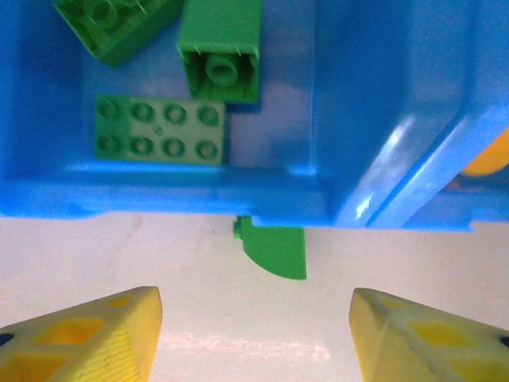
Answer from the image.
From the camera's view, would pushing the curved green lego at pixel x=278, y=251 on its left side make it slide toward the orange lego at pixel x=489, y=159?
yes
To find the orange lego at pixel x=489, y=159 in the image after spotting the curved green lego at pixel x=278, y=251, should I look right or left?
right
